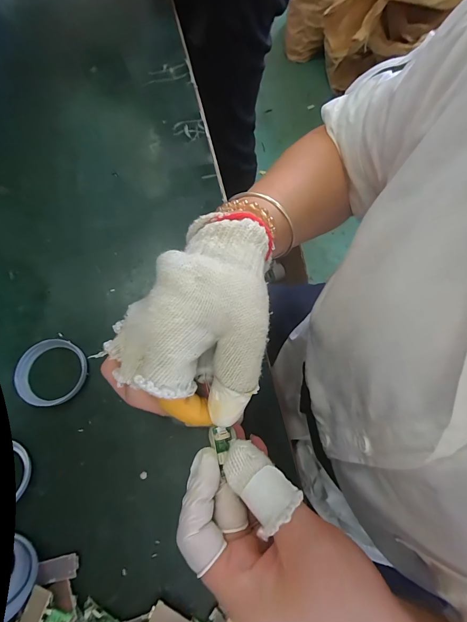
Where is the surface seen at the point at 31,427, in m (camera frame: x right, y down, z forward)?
(-0.174, 0.100, 0.270)

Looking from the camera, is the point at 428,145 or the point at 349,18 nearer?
the point at 428,145

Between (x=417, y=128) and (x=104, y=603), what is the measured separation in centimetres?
39.1

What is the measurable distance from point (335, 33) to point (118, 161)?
1.258 metres

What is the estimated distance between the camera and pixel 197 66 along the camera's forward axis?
1.740 ft

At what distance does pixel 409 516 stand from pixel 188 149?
1.345 feet

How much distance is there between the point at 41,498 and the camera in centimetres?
25.2

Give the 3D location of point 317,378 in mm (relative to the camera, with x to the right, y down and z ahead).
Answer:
(76, 61, 285)

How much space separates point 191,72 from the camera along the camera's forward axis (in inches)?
16.71

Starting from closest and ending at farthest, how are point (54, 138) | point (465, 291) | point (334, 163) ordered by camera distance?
point (465, 291)
point (334, 163)
point (54, 138)

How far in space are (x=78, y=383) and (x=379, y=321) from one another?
10.00 inches

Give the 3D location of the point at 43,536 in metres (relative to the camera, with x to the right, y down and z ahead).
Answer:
(-0.148, 0.175, 0.243)

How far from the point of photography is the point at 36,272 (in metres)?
0.328

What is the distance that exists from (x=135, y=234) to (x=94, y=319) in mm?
100

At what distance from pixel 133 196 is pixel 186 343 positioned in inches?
9.79

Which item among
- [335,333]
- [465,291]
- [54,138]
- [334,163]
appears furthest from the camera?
[54,138]

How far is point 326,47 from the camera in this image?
1.390m

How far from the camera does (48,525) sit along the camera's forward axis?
24.6cm

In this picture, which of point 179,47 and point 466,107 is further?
point 179,47

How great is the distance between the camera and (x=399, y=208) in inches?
7.47

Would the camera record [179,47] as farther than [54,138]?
Yes

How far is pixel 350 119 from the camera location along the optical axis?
0.269 meters

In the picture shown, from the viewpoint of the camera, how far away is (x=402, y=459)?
0.176 meters
